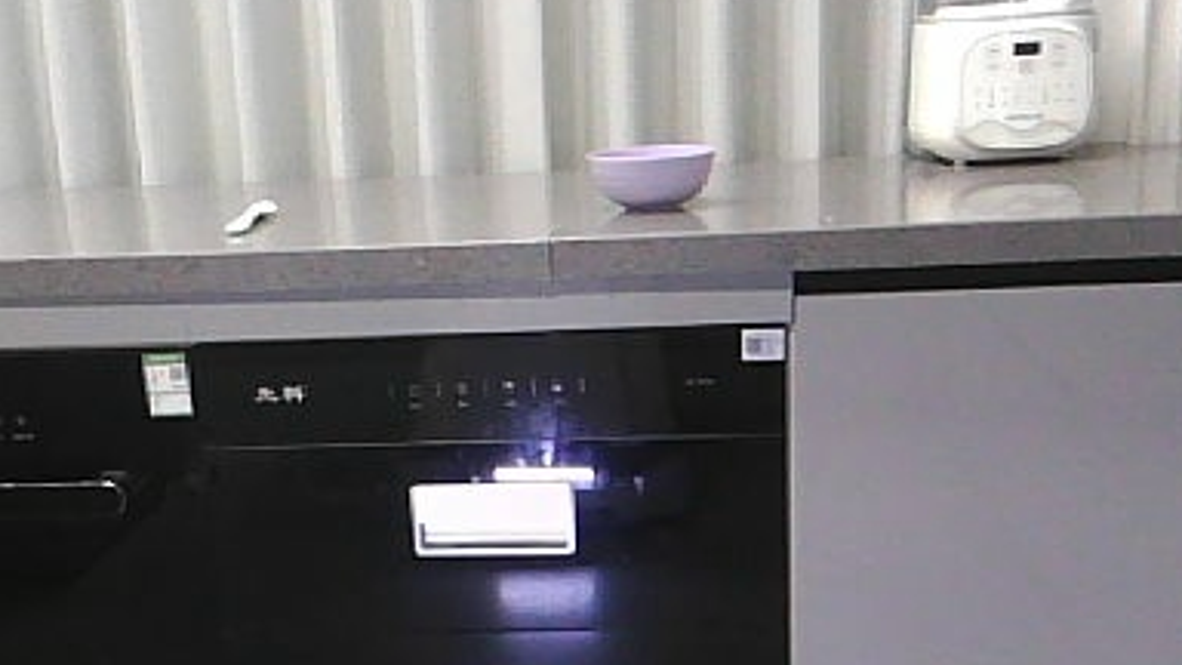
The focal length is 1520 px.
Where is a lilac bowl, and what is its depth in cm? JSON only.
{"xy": [647, 177], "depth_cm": 153.1}
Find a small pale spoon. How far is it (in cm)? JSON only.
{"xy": [250, 213], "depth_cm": 165.9}
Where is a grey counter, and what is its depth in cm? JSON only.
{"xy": [971, 220], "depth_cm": 138.9}
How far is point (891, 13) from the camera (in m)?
1.950
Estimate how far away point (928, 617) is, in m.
1.509
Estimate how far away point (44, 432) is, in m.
1.542
